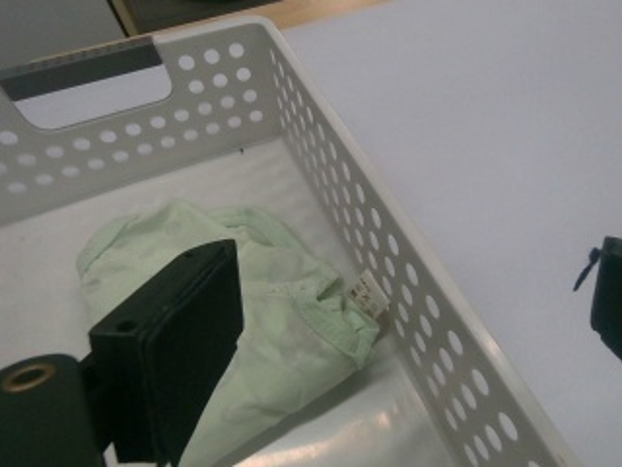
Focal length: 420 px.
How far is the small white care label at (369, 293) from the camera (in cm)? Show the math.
Actual span: about 1.8 cm
Opposite edges: (358, 282), (384, 309)
Apparent span = sqrt((384 - 358)^2 + (309 - 282)^2) = 37 px
Distance = focal length * actual span / apparent span = 420 * 1.8 / 37 = 20.4 cm
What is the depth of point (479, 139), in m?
0.303
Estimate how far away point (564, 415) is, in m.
0.194
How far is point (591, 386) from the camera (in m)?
0.201
